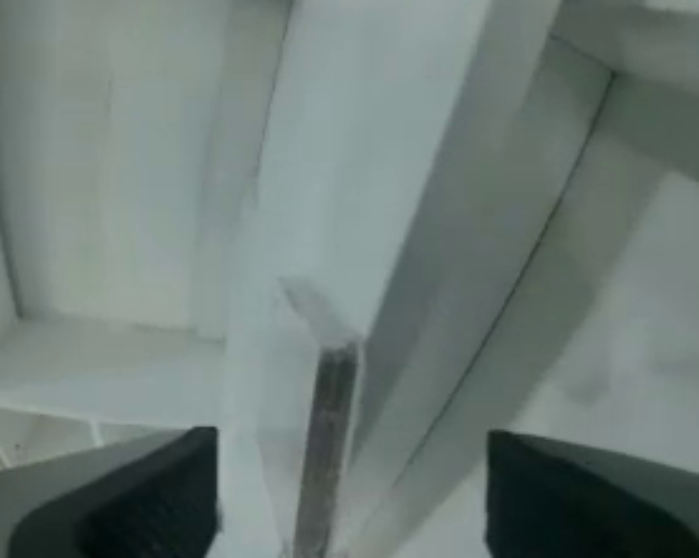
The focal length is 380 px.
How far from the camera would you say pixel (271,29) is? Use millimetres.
approx. 512 mm

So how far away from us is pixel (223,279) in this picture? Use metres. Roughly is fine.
approx. 0.75 m

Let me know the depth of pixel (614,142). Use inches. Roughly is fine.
approx. 6 in

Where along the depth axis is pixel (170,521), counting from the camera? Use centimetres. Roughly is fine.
approx. 7 cm

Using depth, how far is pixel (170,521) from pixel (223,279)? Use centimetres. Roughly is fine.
approx. 72 cm

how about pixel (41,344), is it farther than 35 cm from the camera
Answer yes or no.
yes

